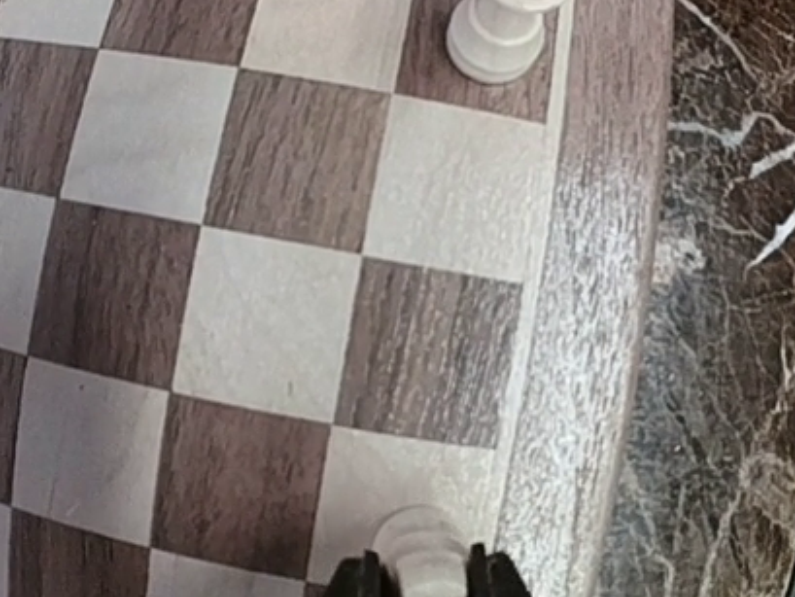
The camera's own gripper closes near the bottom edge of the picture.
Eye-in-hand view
Question: Relative to the TCP, is the chessboard at [175, 230] off to the right?
Answer: No

Question: How much does the wrist need to advance for the fingertips to be even with the chessboard at [175, 230] in millimeters? No need to be exact.
Answer: 43 mm

Question: How much do I need to move up or down, in my own frame, to center the gripper on the chessboard at [175, 230] in millimeters? No need to be exact.
Answer: Up by 40 mm

